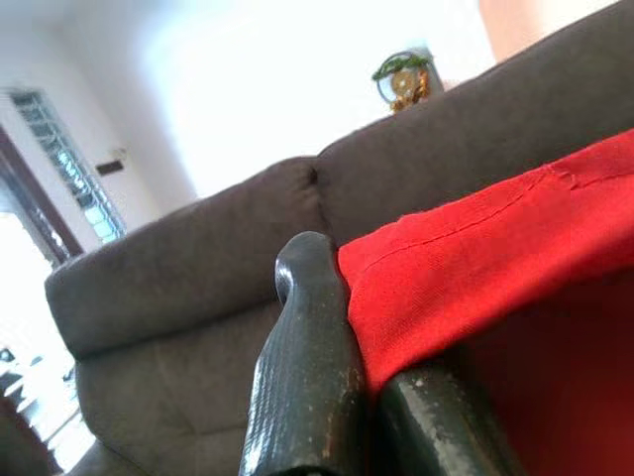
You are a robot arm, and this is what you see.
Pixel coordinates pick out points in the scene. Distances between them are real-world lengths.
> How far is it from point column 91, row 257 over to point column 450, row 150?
~67.1cm
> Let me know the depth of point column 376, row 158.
~59.4cm
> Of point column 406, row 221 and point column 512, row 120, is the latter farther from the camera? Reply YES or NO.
YES
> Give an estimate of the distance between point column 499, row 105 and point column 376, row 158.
~17.7cm
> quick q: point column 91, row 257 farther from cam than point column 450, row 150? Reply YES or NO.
YES
